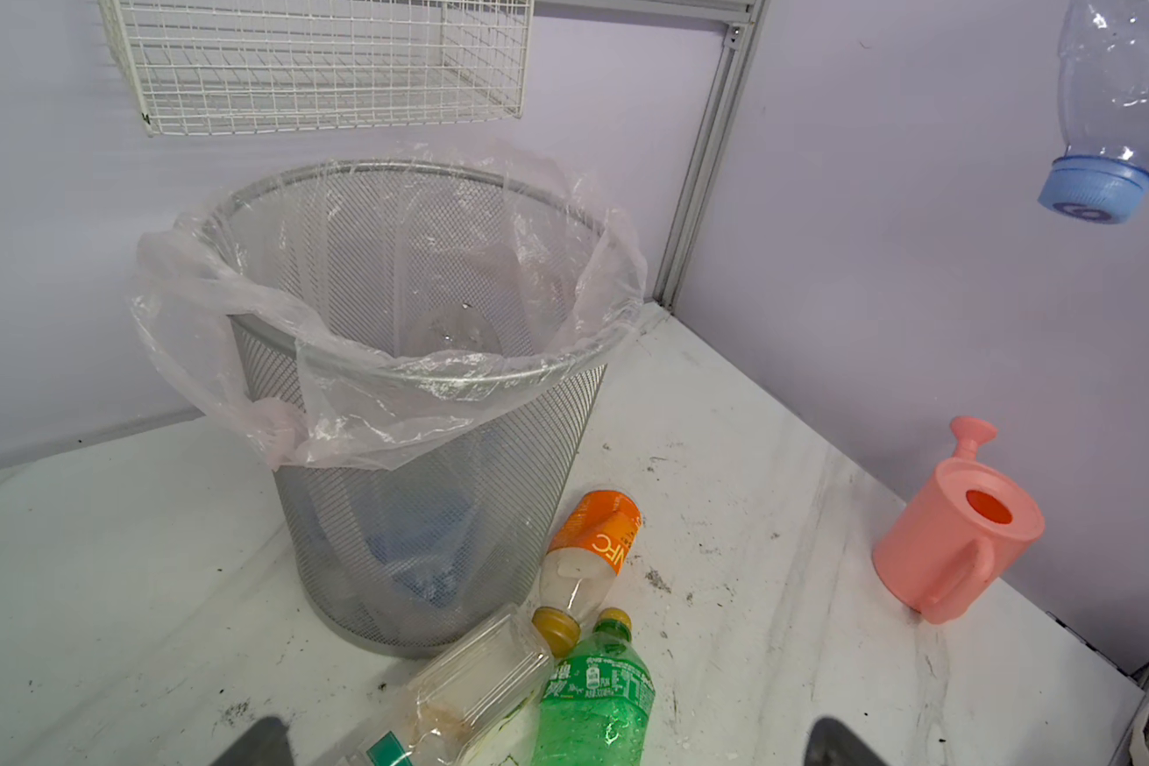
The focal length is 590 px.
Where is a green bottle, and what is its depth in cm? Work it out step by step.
Location: (596, 707)
Opposite edges: (540, 705), (646, 726)
Size in the image = sqrt((646 - 540)^2 + (726 - 705)^2) = 108 px
True size: about 7.7 cm
Depth = focal length * true size / size in the image = 590 * 7.7 / 108 = 42.1 cm
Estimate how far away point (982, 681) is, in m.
0.541
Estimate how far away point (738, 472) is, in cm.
69.0
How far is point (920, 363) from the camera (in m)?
0.717
